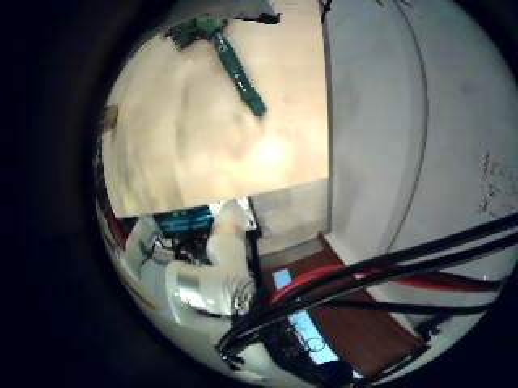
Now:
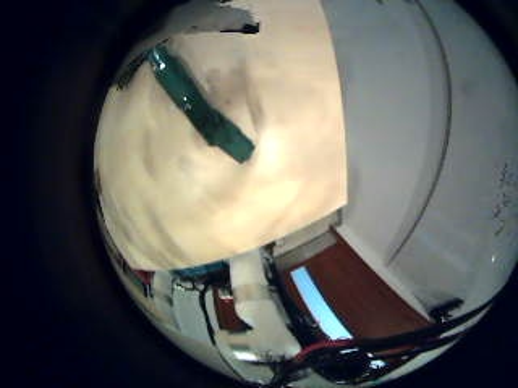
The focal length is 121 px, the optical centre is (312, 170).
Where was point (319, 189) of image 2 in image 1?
[304, 156]
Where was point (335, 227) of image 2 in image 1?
[324, 234]
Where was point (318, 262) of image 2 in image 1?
[302, 267]
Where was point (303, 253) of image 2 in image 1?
[288, 255]
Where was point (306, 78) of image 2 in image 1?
[304, 79]
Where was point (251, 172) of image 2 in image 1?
[260, 127]
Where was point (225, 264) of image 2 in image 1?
[211, 218]
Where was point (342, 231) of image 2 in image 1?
[330, 239]
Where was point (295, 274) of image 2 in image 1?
[277, 275]
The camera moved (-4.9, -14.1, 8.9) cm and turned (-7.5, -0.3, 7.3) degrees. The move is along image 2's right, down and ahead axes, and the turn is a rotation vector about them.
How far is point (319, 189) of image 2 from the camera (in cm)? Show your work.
Same point in image 1: (304, 156)
Lens distortion: small
With the camera's turn undone = (304, 156) rotated by (7.5, 0.3, -7.3) degrees = (302, 141)
Shift in y = 141 − 189 = -48 px
Pixels from centre = 141 − 170 = -29 px
Depth = (focal length × move down − pixels from centre × move ahead) / shift = (121 × (-14.1) − (-29) × 8.9) / (-48) = (-1706.1 − (-258.1)) / (-48) = -1448 / (-48) = 30.2 cm
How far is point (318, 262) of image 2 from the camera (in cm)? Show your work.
Same point in image 1: (302, 267)
Lens distortion: too large to triangulate
Depth ≈ 130.9 cm
